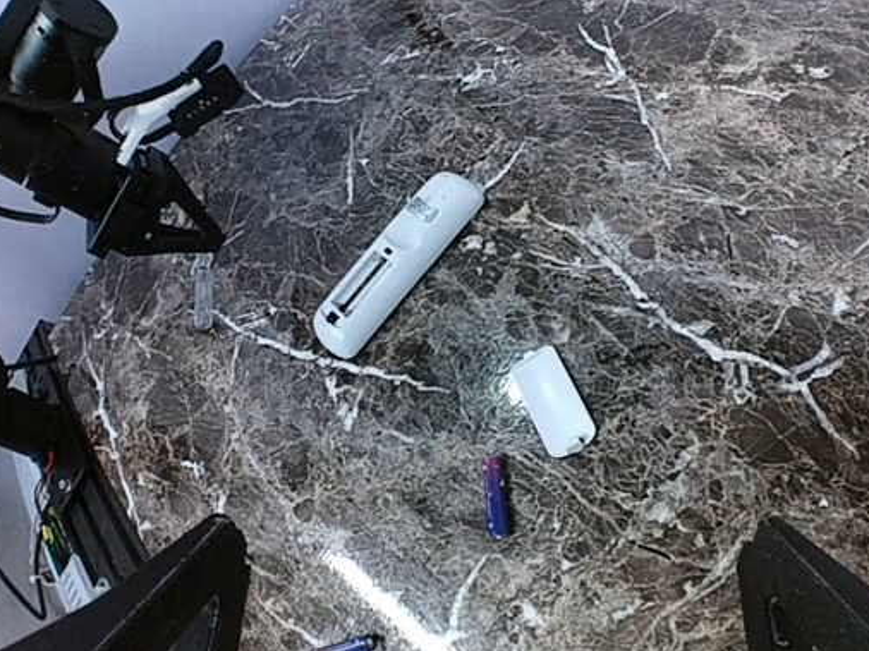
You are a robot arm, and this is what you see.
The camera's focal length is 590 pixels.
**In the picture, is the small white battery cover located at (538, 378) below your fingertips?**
no

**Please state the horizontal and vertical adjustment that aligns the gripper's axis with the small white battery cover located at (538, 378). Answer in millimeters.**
23 right / 103 down

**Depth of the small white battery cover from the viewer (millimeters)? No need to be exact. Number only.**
310

